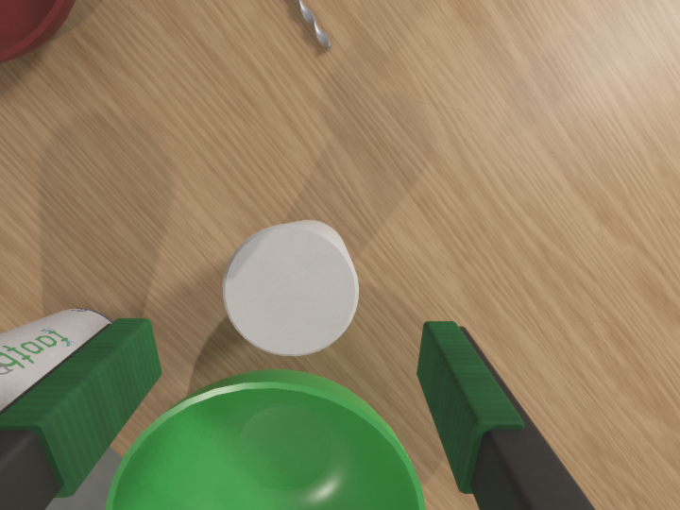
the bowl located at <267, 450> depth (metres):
0.198
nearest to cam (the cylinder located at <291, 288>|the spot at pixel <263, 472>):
cylinder located at <291, 288>
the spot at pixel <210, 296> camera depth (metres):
0.188
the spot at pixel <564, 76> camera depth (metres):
0.177
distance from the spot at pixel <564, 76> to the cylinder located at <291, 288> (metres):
0.199
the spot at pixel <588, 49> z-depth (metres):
0.175
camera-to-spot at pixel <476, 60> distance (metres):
0.175
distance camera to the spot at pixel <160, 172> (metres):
0.178
